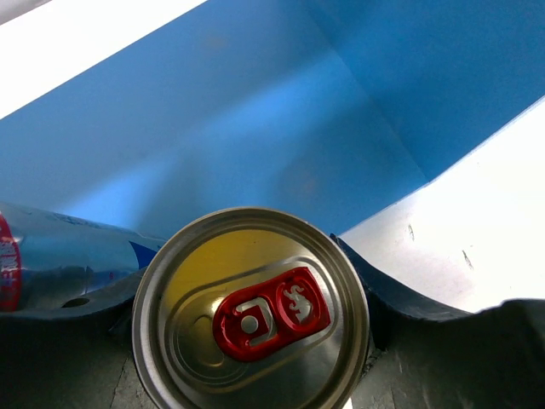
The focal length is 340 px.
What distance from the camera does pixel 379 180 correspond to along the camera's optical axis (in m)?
0.21

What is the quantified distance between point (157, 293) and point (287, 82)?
191 mm

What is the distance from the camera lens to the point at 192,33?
9.79 inches

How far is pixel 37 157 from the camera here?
239 mm

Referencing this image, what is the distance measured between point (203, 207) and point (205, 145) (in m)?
0.04

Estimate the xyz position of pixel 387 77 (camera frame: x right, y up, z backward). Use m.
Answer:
(0.060, 0.070, -0.186)

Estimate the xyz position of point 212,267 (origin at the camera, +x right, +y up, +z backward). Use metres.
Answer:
(-0.016, -0.015, -0.078)

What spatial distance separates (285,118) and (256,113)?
0.80 inches

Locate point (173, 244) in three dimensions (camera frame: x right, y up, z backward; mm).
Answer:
(-25, -10, -79)

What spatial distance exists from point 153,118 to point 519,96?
0.696ft

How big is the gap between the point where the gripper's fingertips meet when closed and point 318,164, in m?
0.09

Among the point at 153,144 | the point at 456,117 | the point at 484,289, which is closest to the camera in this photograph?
the point at 456,117

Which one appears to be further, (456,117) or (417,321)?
(456,117)

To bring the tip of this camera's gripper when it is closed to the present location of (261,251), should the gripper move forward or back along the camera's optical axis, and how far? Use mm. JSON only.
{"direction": "back", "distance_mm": 69}

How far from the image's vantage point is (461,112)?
0.14m

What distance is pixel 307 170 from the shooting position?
21.6 centimetres

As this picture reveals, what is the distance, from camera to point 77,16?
0.874ft

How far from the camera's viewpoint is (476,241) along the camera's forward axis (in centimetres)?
20.6

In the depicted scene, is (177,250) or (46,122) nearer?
(177,250)

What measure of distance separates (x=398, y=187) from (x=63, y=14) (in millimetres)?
294

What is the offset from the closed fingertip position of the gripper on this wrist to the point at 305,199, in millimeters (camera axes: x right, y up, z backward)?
(22, 20, -64)

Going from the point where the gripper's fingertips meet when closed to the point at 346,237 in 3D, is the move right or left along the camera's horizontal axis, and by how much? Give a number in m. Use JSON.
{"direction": "right", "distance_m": 0.048}

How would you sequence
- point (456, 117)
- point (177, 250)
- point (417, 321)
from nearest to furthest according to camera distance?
point (417, 321), point (177, 250), point (456, 117)

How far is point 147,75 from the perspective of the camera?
0.24 metres

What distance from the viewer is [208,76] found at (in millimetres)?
239
